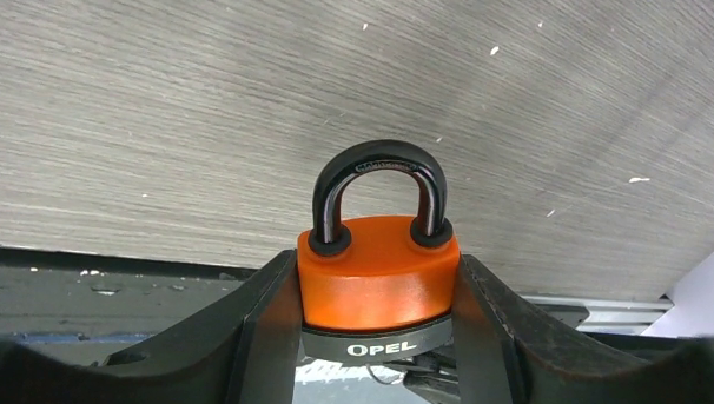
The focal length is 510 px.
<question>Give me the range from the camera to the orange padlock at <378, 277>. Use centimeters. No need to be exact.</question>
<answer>Around 13 centimeters</answer>
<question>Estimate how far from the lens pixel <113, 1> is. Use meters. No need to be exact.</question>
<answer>Around 0.20 meters</answer>
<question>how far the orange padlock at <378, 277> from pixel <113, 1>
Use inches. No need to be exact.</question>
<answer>Around 6 inches</answer>
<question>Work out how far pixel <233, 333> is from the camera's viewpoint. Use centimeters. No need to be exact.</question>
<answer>Around 9 centimeters</answer>
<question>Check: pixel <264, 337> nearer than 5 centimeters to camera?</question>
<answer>No</answer>
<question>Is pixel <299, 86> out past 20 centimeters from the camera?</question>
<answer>Yes</answer>
